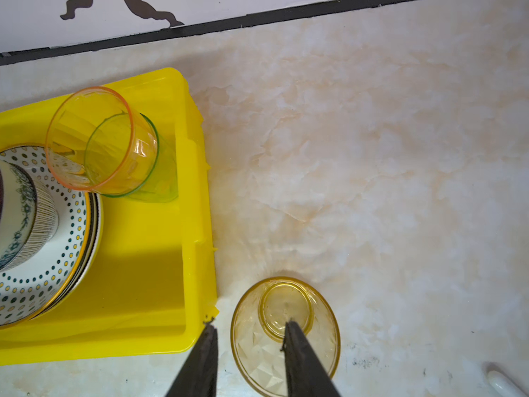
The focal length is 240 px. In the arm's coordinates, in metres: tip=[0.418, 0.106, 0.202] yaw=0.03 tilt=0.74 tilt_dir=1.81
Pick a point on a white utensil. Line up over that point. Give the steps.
White utensil: at (513, 390)
Spot straight below the gripper: (276, 289)
Error right in the picture: about 0.211 m
Error up in the picture: about -0.077 m
Picture right, in the arm's axes = (cos(yaw), sin(yaw)) = (cos(0.03), sin(0.03)) = (1.000, 0.030)
Picture up, in the arm's axes = (-sin(yaw), cos(yaw)) = (-0.030, 1.000)
Move = error right * picture right + error up * picture up = 0.211 * (1.000, 0.030) + (-0.077) * (-0.030, 1.000) = (0.213, -0.071) m
Goal = tip + move = (0.418, 0.106) + (0.213, -0.071) = (0.631, 0.035) m
Length of the move = sqrt(0.213^2 + (-0.071)^2) = 0.225 m
Already lined up (within 0.02 m)? 0.225 >= 0.02, so no
